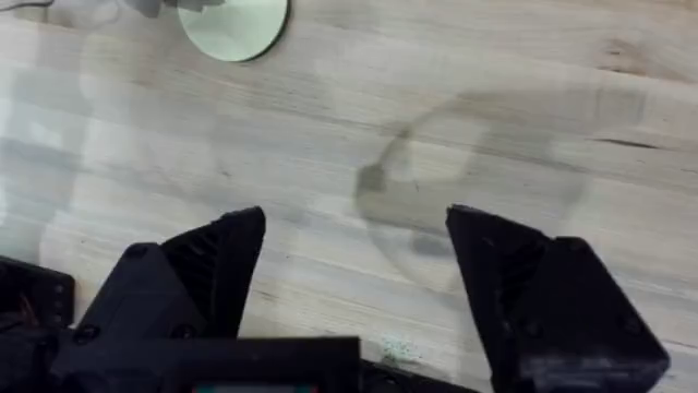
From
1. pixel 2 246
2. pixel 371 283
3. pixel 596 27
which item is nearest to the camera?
pixel 596 27

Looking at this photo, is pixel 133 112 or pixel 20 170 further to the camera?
pixel 20 170

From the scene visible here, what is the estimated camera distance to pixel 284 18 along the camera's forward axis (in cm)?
38.3

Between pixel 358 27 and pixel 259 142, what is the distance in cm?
15.1

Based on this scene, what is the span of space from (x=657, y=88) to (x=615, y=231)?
13.0 cm

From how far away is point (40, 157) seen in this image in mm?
468

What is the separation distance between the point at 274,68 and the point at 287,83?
0.066 feet

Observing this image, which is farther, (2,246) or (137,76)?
(2,246)

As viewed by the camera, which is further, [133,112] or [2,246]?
[2,246]

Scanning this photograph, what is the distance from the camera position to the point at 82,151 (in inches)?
17.99

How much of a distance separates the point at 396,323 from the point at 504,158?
20.2 centimetres

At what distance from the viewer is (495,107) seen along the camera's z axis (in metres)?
0.37

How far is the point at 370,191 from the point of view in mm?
404

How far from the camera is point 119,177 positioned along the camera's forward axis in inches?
17.87

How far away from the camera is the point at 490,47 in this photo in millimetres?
362

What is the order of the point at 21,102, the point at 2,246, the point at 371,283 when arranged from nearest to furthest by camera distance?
the point at 371,283 < the point at 21,102 < the point at 2,246

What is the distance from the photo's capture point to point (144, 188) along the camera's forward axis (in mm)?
450

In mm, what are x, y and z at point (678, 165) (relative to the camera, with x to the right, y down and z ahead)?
(285, -22, 349)

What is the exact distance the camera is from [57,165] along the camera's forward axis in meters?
0.47

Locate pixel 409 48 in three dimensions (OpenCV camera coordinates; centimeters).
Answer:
(5.2, -13.4, 37.4)

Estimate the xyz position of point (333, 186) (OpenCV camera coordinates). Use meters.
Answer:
(-0.021, -0.005, 0.410)

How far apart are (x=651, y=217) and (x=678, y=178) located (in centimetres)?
4.0

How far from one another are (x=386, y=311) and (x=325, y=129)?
7.91 inches
